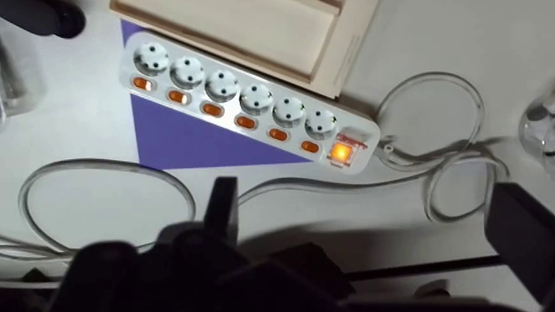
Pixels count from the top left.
Depth estimate for the black stapler seen at (17, 0), please.
Answer:
50.1 cm
please estimate depth for the wooden tray seen at (224, 7)
Answer:
54.4 cm
Report the depth value at the point at (245, 286).
Answer:
9.1 cm
How far into the scene is the long white power strip seen at (235, 105), counting from the camera?
Answer:
54.9 cm
How much is the distance from the wooden tray seen at (224, 7) to the larger lit orange switch seen at (341, 152)?
Answer:
22.2 cm
what is distance of the point at (126, 189) to the camera
Answer:
62.0 cm
Estimate depth: the point at (224, 62).
Answer:
53.5 cm
